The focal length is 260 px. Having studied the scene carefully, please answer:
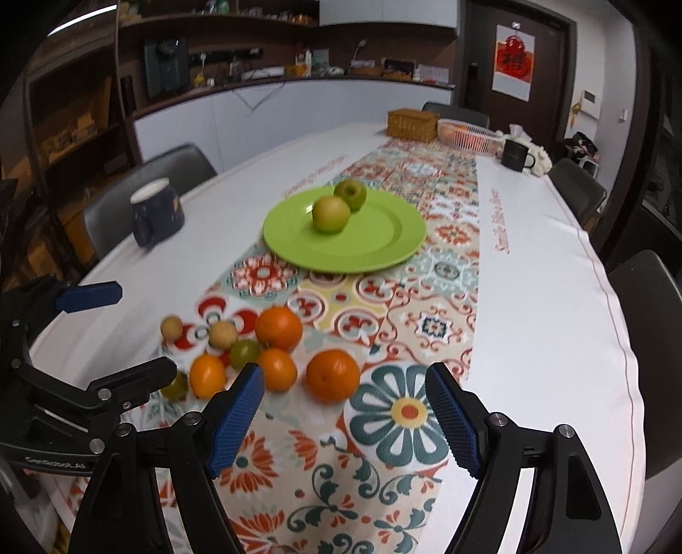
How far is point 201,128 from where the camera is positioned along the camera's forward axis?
850 mm

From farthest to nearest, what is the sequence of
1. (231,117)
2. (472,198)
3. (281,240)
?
(231,117) → (472,198) → (281,240)

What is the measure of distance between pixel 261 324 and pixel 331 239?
0.171 m

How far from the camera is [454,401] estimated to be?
86 mm

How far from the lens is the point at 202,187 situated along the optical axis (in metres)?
0.500

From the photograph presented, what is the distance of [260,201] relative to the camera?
430 millimetres

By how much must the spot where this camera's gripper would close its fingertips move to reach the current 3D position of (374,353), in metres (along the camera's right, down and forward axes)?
(0.024, 0.017, 0.097)

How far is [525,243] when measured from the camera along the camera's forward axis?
357mm

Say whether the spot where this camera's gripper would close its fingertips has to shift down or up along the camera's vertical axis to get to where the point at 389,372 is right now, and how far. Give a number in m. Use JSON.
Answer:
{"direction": "down", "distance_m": 0.030}

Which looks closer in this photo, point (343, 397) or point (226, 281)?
point (343, 397)

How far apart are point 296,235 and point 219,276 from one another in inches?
4.48

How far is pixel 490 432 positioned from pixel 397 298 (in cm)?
20.8

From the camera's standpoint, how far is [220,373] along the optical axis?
0.612ft

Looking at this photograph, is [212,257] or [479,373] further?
[212,257]

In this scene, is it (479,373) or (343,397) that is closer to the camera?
(343,397)

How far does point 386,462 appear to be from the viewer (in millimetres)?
160

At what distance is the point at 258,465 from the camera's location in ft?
0.511

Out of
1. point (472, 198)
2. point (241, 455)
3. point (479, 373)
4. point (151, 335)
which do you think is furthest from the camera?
point (472, 198)

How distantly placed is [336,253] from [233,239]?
155 mm

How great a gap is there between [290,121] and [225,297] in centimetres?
152.0

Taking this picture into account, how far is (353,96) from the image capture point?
159.5cm

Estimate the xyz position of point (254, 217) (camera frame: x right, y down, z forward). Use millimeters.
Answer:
(-146, -123, 393)

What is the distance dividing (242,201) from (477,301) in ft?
1.362

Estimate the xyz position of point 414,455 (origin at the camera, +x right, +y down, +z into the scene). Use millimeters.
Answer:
(51, 120, 163)

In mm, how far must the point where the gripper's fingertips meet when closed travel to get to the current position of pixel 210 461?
83

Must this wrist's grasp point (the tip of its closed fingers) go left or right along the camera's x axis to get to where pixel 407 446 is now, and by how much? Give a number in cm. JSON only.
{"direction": "right", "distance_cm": 4.5}

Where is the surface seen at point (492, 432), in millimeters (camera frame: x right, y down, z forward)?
(48, 45, 67)
